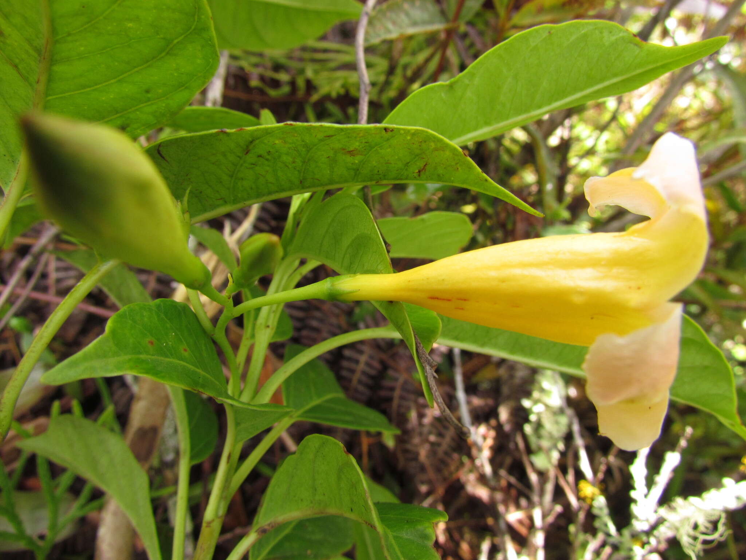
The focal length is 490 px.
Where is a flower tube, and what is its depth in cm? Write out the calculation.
Location: (588, 288)
Opposite edges: (341, 297), (699, 270)
Size in the image = sqrt((699 - 341)^2 + (297 - 270)^2) = 359 px
True size ≈ 6.4 cm
Distance = focal length * true size / size in the image = 490 * 6.4 / 359 = 8.7 cm
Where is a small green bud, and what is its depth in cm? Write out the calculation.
Location: (109, 195)
Opposite edges: (24, 116), (204, 284)
Size in the image = sqrt((204 - 24)^2 + (284 - 116)^2) = 246 px
True size ≈ 3.1 cm
Distance = focal length * true size / size in the image = 490 * 3.1 / 246 = 6.2 cm
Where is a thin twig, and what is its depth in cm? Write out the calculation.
Location: (435, 391)
Opposite edges: (415, 334), (464, 439)
Size in the image = sqrt((464 - 415)^2 + (439 - 334)^2) = 116 px
True size ≈ 2.1 cm
Distance = focal length * true size / size in the image = 490 * 2.1 / 116 = 8.9 cm
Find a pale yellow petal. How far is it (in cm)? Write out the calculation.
Location: (635, 379)
Opposite edges: (614, 442), (664, 303)
Size in the image = sqrt((664 - 614)^2 + (442 - 303)^2) = 148 px
True size ≈ 2.4 cm
Distance = focal length * true size / size in the image = 490 * 2.4 / 148 = 7.9 cm
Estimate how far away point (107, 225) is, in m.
0.063
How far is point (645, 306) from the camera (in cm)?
8.4
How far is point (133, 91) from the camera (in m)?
0.106
